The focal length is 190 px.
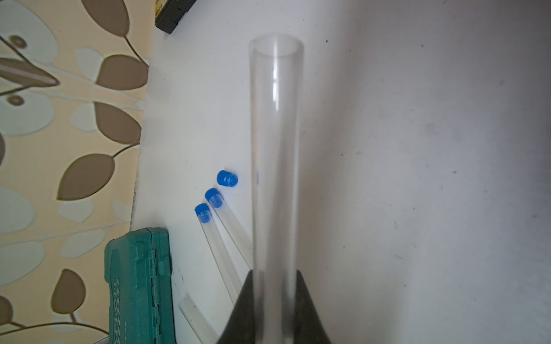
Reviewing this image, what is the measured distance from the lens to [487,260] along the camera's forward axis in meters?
0.093

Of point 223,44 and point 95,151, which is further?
point 95,151

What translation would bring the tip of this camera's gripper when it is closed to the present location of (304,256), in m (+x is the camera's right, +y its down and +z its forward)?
(0.024, 0.014, 0.061)

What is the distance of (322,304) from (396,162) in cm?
11.0

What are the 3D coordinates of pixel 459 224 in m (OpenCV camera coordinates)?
(0.095, 0.026, 0.099)

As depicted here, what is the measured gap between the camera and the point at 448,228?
10.2 cm

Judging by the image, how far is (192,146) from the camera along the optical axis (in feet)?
0.921

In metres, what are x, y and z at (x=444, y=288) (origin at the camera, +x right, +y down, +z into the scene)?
(0.090, 0.058, 0.102)

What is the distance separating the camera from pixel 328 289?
0.469ft

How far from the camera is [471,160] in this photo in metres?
0.097

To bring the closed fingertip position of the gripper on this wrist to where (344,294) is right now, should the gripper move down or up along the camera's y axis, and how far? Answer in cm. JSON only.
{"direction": "down", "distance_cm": 3.1}

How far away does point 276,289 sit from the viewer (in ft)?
0.257

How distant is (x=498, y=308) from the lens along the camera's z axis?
0.296 ft

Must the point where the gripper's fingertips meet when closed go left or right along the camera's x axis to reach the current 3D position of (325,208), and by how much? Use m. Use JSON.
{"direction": "right", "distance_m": 0.038}

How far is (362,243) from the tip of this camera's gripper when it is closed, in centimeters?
6.8

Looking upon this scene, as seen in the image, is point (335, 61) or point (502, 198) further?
point (335, 61)

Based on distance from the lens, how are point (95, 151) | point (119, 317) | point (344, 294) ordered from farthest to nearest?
point (95, 151)
point (119, 317)
point (344, 294)

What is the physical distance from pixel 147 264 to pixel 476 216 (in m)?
0.356

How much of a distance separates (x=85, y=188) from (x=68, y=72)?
0.218 metres

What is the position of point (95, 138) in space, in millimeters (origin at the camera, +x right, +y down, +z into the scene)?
(-382, -67, 407)

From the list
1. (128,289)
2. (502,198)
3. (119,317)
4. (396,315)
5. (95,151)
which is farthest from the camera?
(95,151)

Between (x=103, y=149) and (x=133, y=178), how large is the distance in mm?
85

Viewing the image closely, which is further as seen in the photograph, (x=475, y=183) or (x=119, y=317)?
(x=119, y=317)

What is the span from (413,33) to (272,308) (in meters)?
0.156

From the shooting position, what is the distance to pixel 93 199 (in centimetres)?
42.7

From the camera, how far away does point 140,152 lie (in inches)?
17.01

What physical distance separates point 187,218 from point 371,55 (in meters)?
0.281
